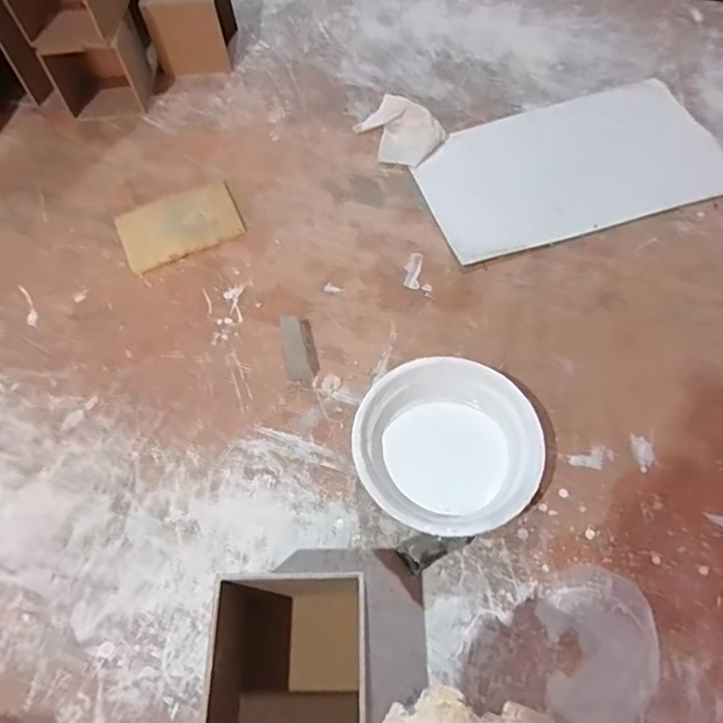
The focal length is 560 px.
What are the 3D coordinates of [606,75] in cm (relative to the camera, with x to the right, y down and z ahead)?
(36.7, -42.8, 84.6)

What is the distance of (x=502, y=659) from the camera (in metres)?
0.484

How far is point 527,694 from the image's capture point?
18.49 inches

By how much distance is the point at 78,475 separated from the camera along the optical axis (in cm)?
57.5

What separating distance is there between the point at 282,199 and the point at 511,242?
0.307 meters

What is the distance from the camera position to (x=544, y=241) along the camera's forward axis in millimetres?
706

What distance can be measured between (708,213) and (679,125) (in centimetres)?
16.0

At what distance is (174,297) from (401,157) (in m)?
0.365

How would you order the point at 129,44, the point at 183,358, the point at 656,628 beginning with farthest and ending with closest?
the point at 129,44 → the point at 183,358 → the point at 656,628

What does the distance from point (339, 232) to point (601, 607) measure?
50.9 cm

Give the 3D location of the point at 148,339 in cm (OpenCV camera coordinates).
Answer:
(-24.6, -2.6, 65.1)

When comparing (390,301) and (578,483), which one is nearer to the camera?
(578,483)

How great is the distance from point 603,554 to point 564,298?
28.9 cm

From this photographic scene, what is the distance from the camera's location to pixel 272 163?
2.607 ft

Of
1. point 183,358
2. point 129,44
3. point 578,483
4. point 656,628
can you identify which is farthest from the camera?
point 129,44

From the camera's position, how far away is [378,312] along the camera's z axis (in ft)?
2.189

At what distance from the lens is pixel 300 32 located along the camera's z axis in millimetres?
939

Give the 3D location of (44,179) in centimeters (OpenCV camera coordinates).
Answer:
(-44.8, -25.8, 79.9)

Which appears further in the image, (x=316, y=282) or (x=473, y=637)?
(x=316, y=282)

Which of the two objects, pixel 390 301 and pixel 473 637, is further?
pixel 390 301

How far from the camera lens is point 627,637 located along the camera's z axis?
48.7cm

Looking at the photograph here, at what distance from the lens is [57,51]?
2.595 feet

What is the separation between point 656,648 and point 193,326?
559 mm
